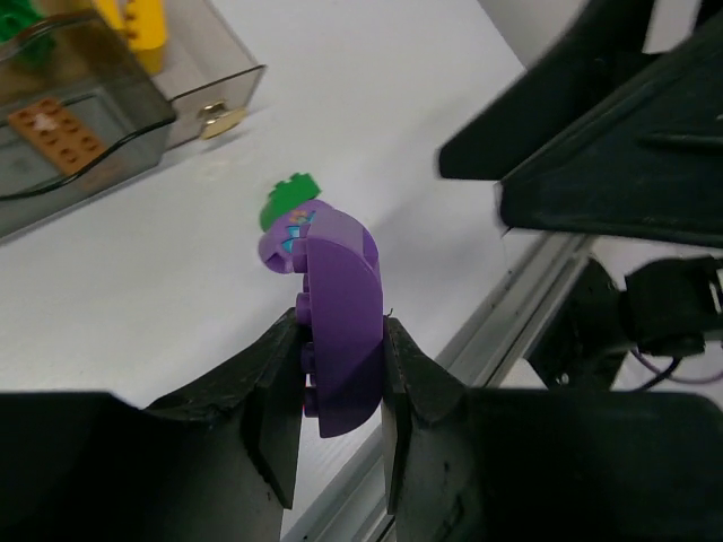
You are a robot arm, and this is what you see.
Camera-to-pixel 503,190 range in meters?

0.108 m

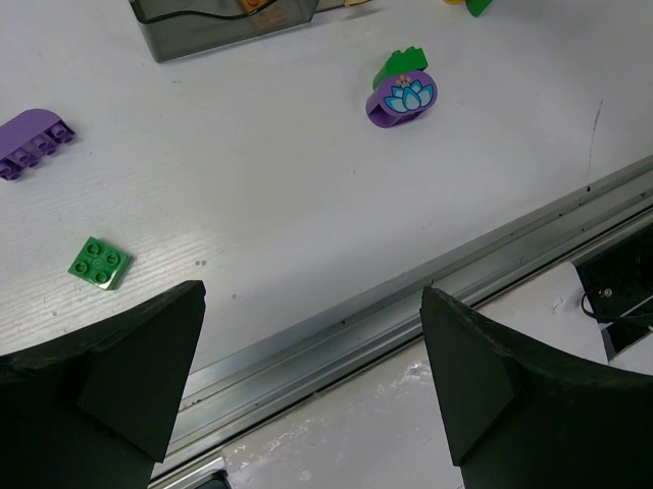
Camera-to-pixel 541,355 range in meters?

0.082 m

